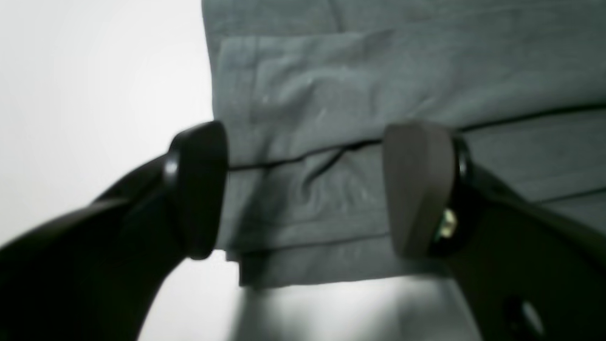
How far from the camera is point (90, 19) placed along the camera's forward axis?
197mm

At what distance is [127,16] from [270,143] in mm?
123

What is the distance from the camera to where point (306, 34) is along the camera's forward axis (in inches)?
6.30

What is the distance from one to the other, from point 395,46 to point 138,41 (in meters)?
0.14

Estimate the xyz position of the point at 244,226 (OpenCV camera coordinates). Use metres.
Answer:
(-0.026, 0.025, 0.148)

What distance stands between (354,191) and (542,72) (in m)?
0.10

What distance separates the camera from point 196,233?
9.0 centimetres

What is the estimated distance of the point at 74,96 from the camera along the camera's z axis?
0.19m

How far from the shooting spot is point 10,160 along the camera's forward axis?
0.619 feet

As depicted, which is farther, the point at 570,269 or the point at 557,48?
the point at 557,48

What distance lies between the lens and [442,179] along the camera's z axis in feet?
0.24

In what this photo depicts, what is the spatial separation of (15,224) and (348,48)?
0.647ft

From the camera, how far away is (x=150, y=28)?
0.614 ft

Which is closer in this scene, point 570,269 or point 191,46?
point 570,269

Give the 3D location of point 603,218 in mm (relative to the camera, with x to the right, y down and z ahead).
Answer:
(120, 19, 127)

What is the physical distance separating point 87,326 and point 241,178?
0.09 m

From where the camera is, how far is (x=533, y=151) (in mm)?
136

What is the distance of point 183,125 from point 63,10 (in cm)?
11.7

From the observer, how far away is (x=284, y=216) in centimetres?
14.8

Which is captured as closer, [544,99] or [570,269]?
[570,269]

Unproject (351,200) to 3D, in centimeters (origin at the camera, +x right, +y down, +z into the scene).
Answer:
(2.1, 1.3, 14.4)
